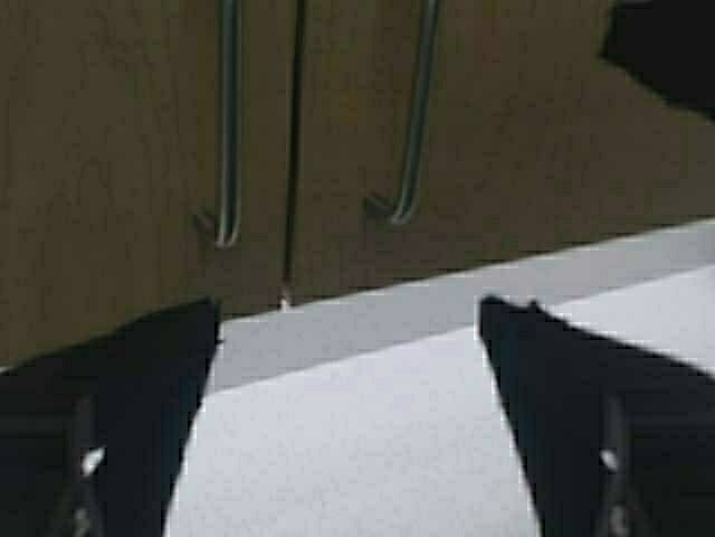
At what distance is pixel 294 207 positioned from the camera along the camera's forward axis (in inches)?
11.47

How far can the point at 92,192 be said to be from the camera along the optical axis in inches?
9.70

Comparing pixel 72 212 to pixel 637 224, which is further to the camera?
pixel 637 224

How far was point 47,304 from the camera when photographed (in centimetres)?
25.5

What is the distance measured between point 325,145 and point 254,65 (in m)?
0.042

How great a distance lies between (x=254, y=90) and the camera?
0.861 ft

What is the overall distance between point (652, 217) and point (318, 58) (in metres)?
0.226

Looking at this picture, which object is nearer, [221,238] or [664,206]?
[221,238]

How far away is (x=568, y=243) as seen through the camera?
381 millimetres

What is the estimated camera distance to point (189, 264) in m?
0.275

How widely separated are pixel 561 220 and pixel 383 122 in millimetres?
123

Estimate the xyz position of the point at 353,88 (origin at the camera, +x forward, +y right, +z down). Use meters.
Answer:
(0.282, -0.002, -0.075)

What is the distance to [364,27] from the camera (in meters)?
0.274

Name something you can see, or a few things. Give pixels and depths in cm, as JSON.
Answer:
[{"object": "cabinet", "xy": [113, 168], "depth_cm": 24.7}]

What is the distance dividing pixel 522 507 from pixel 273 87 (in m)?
0.461

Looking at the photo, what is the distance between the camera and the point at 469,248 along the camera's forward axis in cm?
34.6

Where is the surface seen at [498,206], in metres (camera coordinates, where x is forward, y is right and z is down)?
(0.345, 0.065, -0.038)

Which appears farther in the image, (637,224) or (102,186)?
(637,224)
